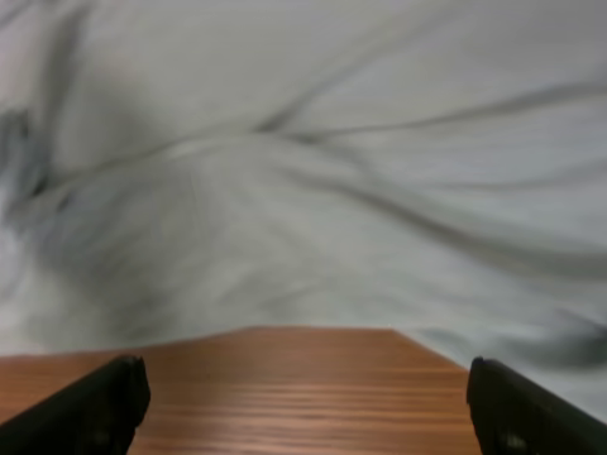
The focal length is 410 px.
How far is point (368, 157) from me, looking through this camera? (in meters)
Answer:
Roughly 0.226 m
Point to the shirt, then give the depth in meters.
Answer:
(324, 164), 0.234 m
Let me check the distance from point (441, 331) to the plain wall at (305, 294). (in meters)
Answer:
No plain wall visible
